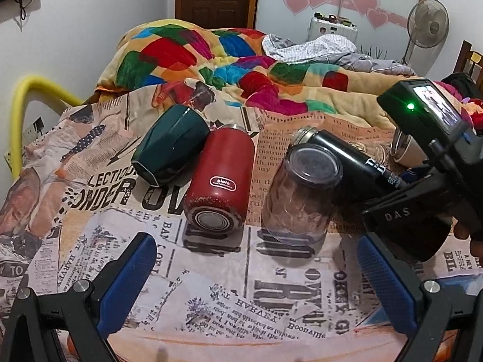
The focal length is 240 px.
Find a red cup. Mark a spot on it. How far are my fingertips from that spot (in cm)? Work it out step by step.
Where the fingertips would meet: at (256, 230), depth ≈ 13.1 cm
Red cup: at (218, 194), depth ≈ 20.7 cm
Forward = object depth - fingertip depth = 20.7 - 13.1 = 7.6 cm
Right of the fingertips ≈ -3.3 cm
Down from the fingertips ≈ -1.1 cm
Distance = √(forward² + right² + down²) = √(7.6² + (-3.3)² + (-1.1)²) = 8.4 cm
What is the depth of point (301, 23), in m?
1.829
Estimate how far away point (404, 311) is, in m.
0.062
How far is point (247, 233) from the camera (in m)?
0.243
